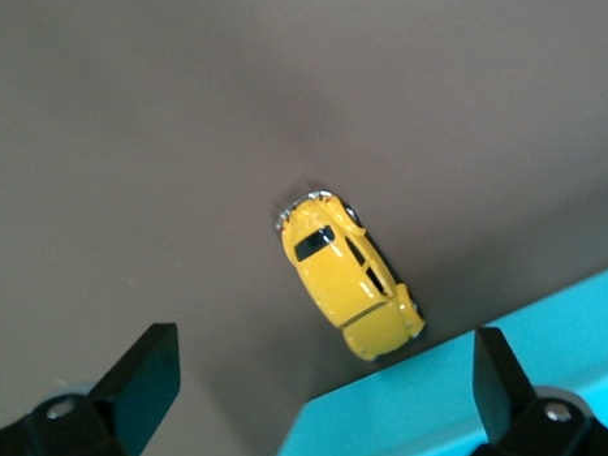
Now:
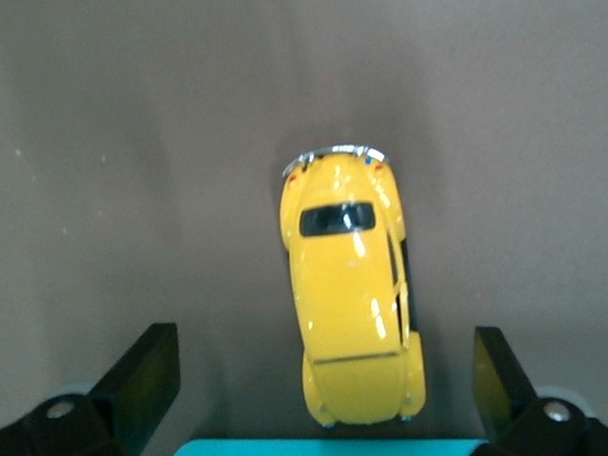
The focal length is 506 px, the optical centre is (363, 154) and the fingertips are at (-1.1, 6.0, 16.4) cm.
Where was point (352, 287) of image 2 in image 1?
[340, 276]
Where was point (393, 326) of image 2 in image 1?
[373, 287]
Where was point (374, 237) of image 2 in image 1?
[338, 243]
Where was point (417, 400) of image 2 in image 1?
[416, 323]
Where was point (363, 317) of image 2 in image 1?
[355, 290]
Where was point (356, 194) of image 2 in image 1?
[321, 222]
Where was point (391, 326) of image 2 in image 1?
[372, 288]
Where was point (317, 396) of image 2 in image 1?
[357, 345]
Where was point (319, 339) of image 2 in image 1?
[336, 314]
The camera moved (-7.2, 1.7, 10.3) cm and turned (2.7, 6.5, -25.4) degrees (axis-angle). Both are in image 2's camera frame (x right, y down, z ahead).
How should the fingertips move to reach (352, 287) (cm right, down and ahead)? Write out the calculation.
In image 1: (340, 276)
Lens distortion: small
Without the rotation = (340, 276) rotated by (-2.7, -6.5, 25.4) degrees = (226, 268)
Parallax in x = 226 - 352 = -126 px
Pixels from centre = 226 - 363 = -137 px
Depth = (focal length · move right - pixels from centre · move ahead) / parallax = (506 · (-7.2) - (-137) · 10.3) / (-126) = (-3643.2 - (-1411.1)) / (-126) = -2232.1 / (-126) = 17.7 cm
Right of the camera = (x - centre x) · depth / focal length = (352 - 363) · 17.7 / 506 = -0.4 cm
Down from the camera = (y - centre y) · depth / focal length = (287 - 154) · 17.7 / 506 = 4.7 cm
From the fingertips = (right, down, depth) - fingertips = (-0.4, 4.7, 17.7) - (-1.1, 6.0, 16.4) = (0.7, -1.3, 1.3) cm
Is that point where the fingertips would close? maybe
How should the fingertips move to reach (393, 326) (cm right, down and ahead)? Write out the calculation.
In image 1: (373, 287)
Lens distortion: small
Without the rotation = (373, 287) rotated by (-2.7, -6.5, 25.4) degrees = (252, 292)
Parallax in x = 252 - 393 = -141 px
Pixels from centre = 252 - 363 = -111 px
Depth = (focal length · move right - pixels from centre · move ahead) / parallax = (506 · (-7.2) - (-111) · 10.3) / (-141) = (-3643.2 - (-1143.3)) / (-141) = -2499.9 / (-141) = 17.7 cm
Right of the camera = (x - centre x) · depth / focal length = (393 - 363) · 17.7 / 506 = 1.0 cm
Down from the camera = (y - centre y) · depth / focal length = (326 - 154) · 17.7 / 506 = 6.0 cm
From the fingertips = (right, down, depth) - fingertips = (1.0, 6.0, 17.7) - (-1.1, 6.0, 16.4) = (2.1, 0.0, 1.3) cm
Is that point where the fingertips would close? maybe
